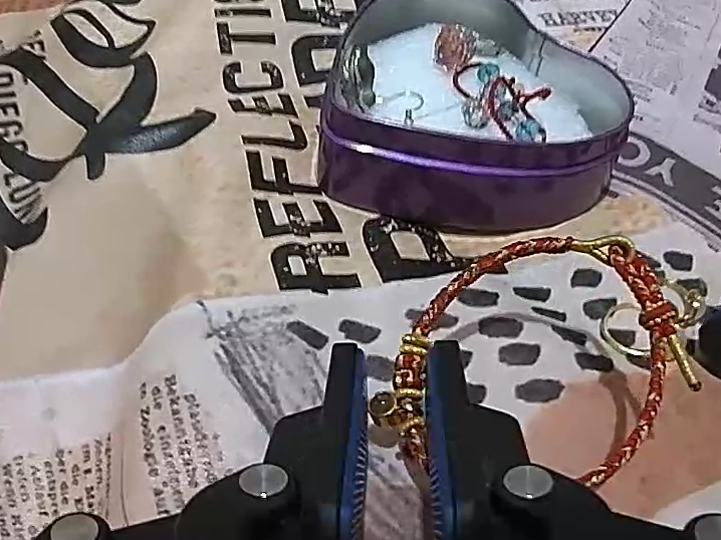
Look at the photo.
Edge to edge, how wide is the purple heart-shaped tin at (411, 174)?
=> 0.090 meters
Checking: how far is the newspaper-print blanket at (32, 260) from my camera right now?
=> 0.163 meters
